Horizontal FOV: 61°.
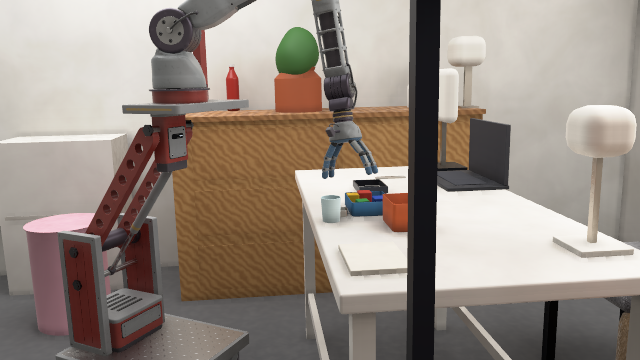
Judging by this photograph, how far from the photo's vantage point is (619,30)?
345.7 cm

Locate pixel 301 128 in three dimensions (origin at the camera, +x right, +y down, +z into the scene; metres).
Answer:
(-0.095, -0.264, 2.772)

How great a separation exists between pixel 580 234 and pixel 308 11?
7.658ft

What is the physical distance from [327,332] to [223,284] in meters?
0.688

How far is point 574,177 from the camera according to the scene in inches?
142.01

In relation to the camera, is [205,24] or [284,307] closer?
[205,24]

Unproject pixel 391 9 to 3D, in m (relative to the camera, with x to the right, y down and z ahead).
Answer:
(0.435, -1.037, 3.284)

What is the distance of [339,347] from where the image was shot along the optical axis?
2349 millimetres

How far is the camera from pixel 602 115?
1116 millimetres

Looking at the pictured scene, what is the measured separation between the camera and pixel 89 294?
173.4cm

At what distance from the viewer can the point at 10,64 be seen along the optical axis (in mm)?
3116

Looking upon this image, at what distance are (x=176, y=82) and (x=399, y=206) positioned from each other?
712 mm

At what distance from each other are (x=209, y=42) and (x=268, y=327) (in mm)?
1700

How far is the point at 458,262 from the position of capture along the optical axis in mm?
1147

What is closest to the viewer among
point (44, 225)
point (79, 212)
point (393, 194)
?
point (393, 194)

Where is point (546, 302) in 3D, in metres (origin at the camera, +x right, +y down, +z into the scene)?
(0.891, 0.482, 2.125)

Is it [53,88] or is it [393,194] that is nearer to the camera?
[393,194]

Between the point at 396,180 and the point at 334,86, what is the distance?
2.084 feet

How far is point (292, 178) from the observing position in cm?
281.9

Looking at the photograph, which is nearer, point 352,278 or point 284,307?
point 352,278

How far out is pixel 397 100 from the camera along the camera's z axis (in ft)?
11.118

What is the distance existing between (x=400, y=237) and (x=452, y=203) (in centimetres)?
41.2

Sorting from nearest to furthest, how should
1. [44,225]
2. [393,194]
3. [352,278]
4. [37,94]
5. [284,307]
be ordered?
[352,278]
[393,194]
[44,225]
[284,307]
[37,94]
